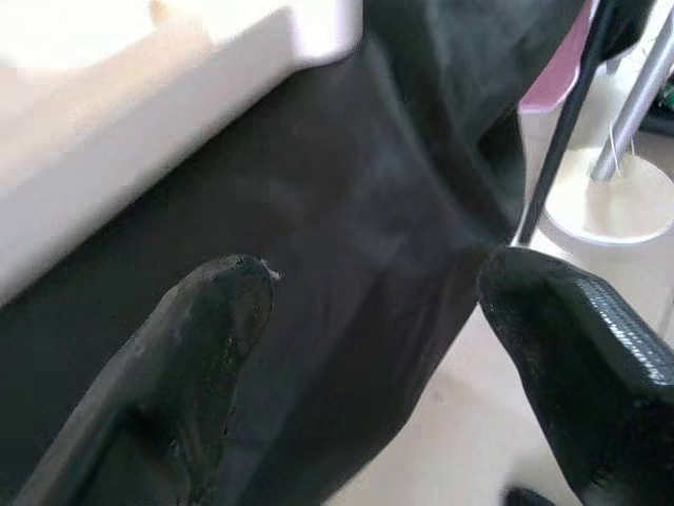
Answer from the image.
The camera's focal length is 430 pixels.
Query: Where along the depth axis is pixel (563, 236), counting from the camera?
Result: approx. 95.2 centimetres
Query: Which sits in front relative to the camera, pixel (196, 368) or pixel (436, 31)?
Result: pixel (196, 368)
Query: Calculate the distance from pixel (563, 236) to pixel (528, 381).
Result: approx. 99.0 centimetres
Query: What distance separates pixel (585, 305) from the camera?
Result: approx. 6.9 centimetres
